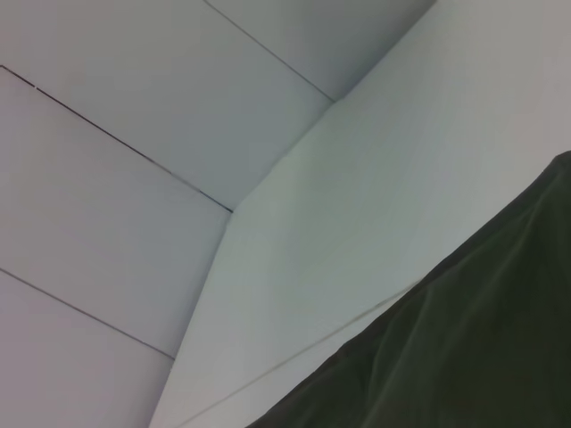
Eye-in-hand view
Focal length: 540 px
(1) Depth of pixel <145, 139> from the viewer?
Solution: Approx. 1149 mm
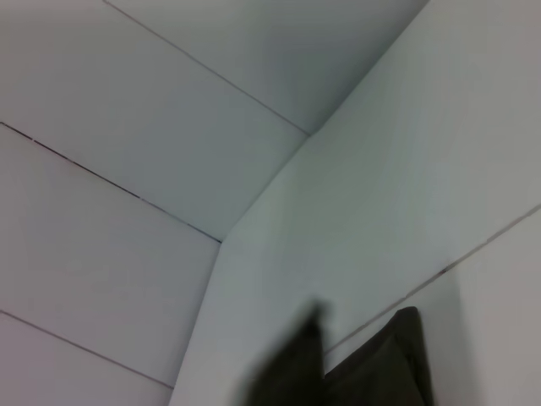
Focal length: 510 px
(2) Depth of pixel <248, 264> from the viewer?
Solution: Approx. 996 mm
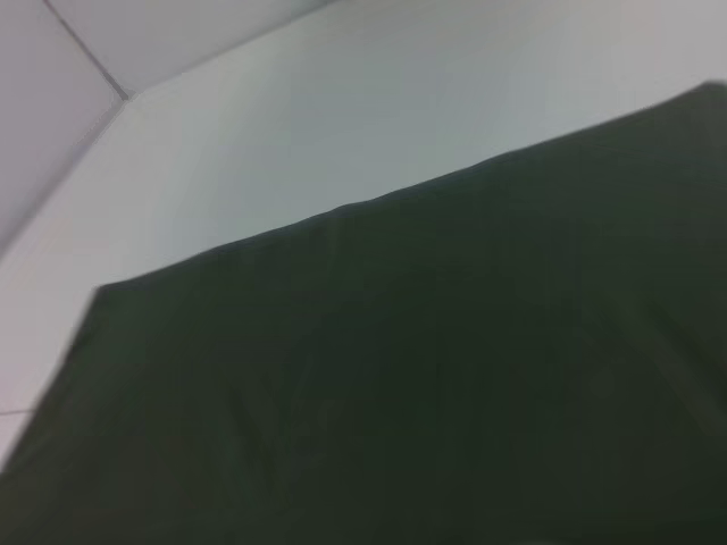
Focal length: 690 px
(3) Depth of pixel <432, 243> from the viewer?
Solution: Approx. 445 mm
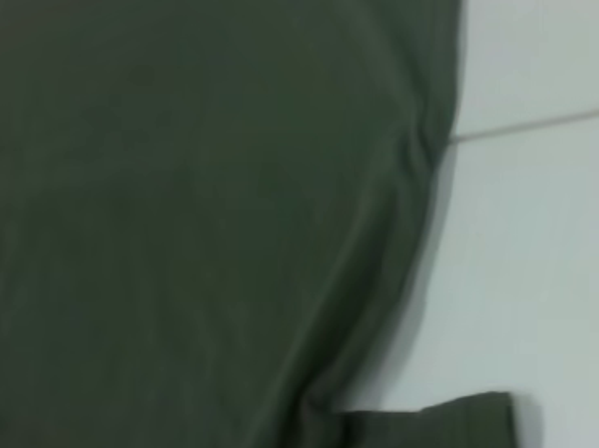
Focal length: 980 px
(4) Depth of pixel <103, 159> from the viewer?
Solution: Approx. 533 mm
